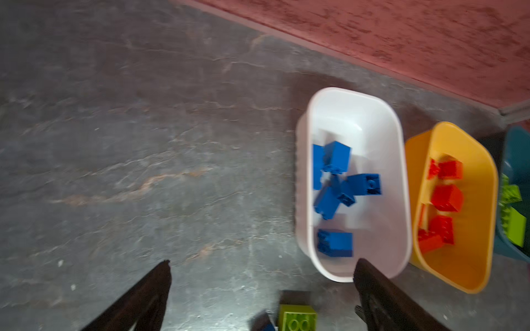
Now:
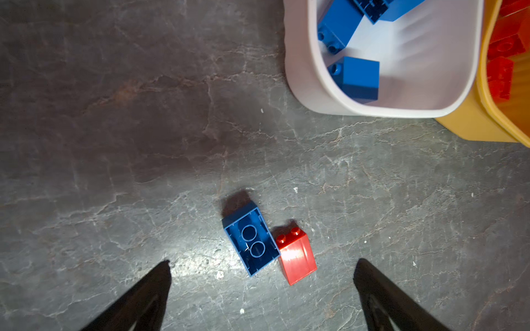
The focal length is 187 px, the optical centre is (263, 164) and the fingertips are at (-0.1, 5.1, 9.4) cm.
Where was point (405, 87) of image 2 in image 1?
[372, 241]
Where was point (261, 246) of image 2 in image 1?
out of view
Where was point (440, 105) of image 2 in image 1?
[391, 267]
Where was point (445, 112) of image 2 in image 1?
[392, 275]
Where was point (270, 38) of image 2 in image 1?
[287, 211]
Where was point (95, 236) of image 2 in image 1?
out of view
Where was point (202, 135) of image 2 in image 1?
[243, 274]
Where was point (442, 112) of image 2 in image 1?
[389, 276]
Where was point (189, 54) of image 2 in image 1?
[241, 225]
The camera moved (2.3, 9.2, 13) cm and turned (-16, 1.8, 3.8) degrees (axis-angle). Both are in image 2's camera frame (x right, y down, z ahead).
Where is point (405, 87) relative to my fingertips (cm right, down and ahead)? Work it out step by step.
Same point in image 1: (372, 241)
Lens distortion: small, but non-square pixels can throw off triangulation
Depth ≈ 20.3 cm
Right of the camera ≈ 15.5 cm
Down from the camera ≈ -7.8 cm
Offset = (right, down, depth) − fingertips = (15.5, -7.8, 20.3) − (-0.1, 5.1, 9.4) = (15.6, -12.9, 10.9) cm
If I closed now, would that point be between the fingertips? no
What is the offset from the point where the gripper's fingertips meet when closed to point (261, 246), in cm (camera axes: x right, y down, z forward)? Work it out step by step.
Same point in image 1: out of view, so can't triangulate
Depth ≈ 16.2 cm
Right of the camera ≈ -0.2 cm
Down from the camera ≈ 6.7 cm
Offset = (right, down, depth) − fingertips = (-0.2, 6.7, 16.2) − (-0.1, 5.1, 9.4) = (-0.1, 1.6, 6.8) cm
If I closed now, would that point be between the fingertips? no
